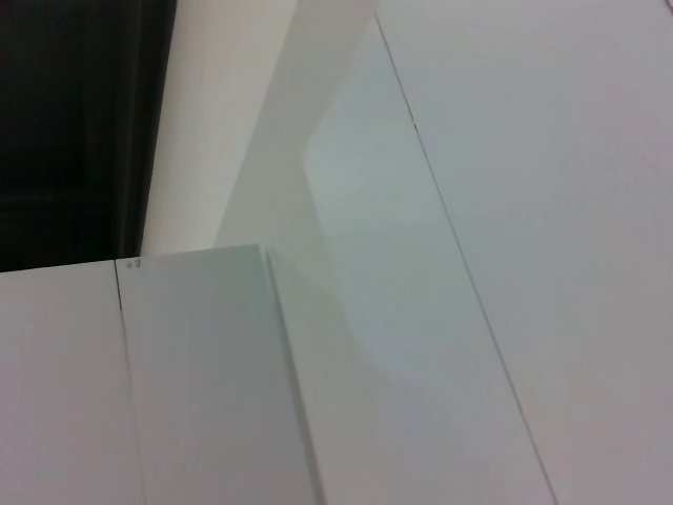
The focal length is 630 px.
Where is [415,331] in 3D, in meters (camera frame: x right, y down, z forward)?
(0.109, 0.116, 0.961)

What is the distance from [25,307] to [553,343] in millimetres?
1259

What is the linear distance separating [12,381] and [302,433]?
0.657m

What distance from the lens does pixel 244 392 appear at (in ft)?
4.944

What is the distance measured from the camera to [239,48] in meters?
1.734

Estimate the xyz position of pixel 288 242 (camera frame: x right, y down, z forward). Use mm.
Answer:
(-130, -30, 1503)

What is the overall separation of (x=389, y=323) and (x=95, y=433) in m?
0.783

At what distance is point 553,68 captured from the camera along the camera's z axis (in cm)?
68.0

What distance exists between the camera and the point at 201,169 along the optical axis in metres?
2.201

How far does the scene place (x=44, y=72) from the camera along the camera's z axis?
334.7 centimetres

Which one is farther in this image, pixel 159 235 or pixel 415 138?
pixel 159 235

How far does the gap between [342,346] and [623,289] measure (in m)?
0.708

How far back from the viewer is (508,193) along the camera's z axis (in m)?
0.756

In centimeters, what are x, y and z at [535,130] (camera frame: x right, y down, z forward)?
(21.3, -13.8, 70.9)

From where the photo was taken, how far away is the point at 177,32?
7.778 feet

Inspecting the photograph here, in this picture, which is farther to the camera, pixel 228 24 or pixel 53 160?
pixel 53 160

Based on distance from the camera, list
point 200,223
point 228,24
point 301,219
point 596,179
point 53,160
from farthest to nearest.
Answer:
point 53,160, point 200,223, point 228,24, point 301,219, point 596,179

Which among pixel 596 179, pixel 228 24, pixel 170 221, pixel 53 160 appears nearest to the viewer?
pixel 596 179

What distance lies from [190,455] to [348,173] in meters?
0.753

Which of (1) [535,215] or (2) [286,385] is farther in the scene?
(2) [286,385]

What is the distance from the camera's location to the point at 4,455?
1363 millimetres

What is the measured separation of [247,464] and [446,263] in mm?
809

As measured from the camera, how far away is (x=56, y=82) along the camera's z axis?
341.4cm
